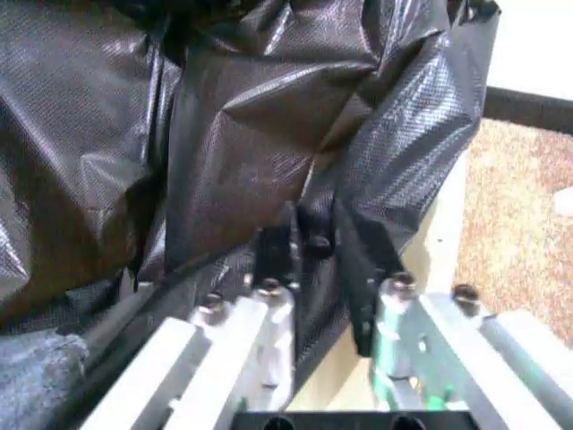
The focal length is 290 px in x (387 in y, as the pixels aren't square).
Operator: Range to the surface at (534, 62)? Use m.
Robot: I'd say 0.402 m.
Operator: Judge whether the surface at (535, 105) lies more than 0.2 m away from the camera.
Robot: Yep
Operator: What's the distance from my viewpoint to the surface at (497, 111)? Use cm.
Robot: About 47.5 cm.
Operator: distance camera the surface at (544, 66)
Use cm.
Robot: 40.5 cm from the camera.
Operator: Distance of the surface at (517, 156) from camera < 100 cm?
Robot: Yep
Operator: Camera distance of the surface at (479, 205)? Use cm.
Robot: Estimated at 45.4 cm.
